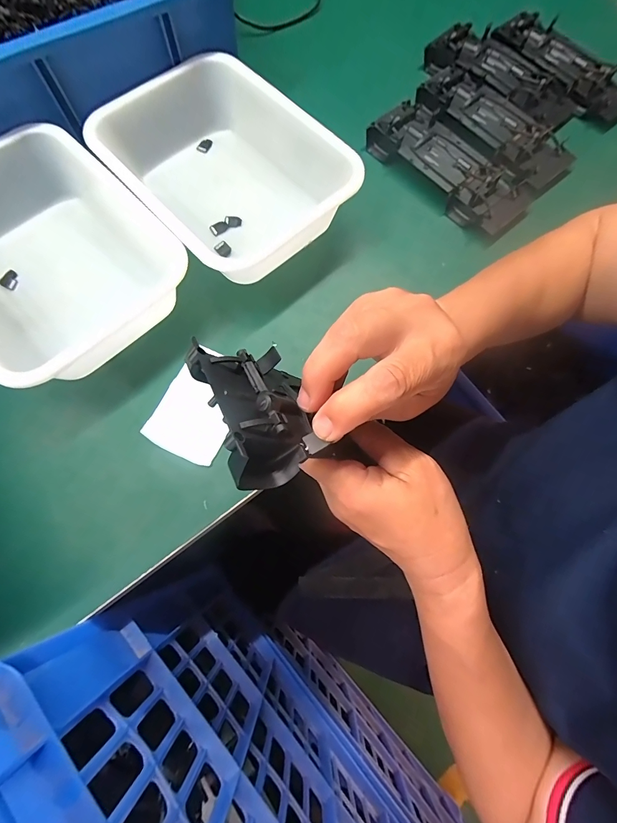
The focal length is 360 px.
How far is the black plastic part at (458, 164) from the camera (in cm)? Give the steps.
Endpoints: (379, 117), (517, 223)
Real size ≈ 19.9 cm
Size in the image = sqrt((517 - 379)^2 + (223 - 117)^2) = 174 px
Distance = focal length * real size / size in the image = 360 * 19.9 / 174 = 41.2 cm
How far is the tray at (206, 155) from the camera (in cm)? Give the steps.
Endpoints: (145, 82), (307, 246)
Real size ≈ 24.1 cm
Size in the image = sqrt((307 - 145)^2 + (246 - 82)^2) = 231 px
Distance = focal length * real size / size in the image = 360 * 24.1 / 231 = 37.6 cm
